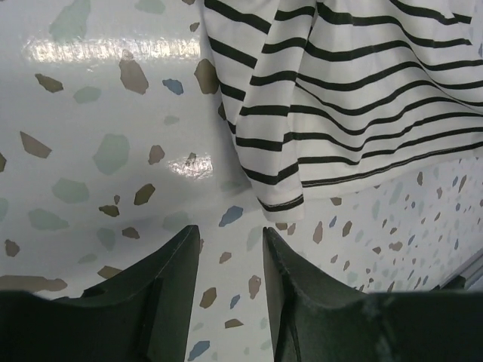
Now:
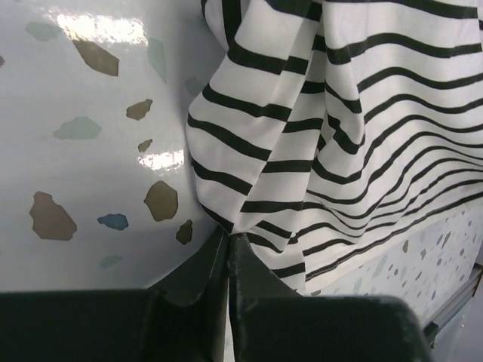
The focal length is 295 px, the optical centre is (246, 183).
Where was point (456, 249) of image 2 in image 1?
[475, 198]
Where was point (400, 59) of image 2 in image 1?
out of view
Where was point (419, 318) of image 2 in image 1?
[444, 267]
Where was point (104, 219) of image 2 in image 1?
[167, 83]
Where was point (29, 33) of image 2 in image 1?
out of view
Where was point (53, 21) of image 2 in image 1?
out of view
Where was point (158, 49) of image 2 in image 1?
out of view
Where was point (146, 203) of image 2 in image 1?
[196, 76]
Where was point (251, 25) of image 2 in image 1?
out of view
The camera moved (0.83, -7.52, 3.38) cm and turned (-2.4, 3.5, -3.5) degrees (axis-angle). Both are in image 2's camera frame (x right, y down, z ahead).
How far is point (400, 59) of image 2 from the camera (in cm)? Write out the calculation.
Match in image 1: out of view, so can't triangulate
Estimated depth ≈ 17.1 cm
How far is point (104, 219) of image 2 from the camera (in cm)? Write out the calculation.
Match in image 1: (167, 83)
Lens distortion: small
With the camera's turn undone = (167, 83) rotated by (2.4, -3.5, 3.5) degrees = (153, 62)
Parallax in y = 62 − 219 = -157 px
Pixels from centre = 62 − 183 = -121 px
Depth = (focal length × move down − pixels from centre × move ahead) ÷ parallax = (295 × (-7.52) − (-121) × 3.38) ÷ (-157) = (-2218.4 − (-408.98)) ÷ (-157) = -1809.42 ÷ (-157) = 11.5 cm
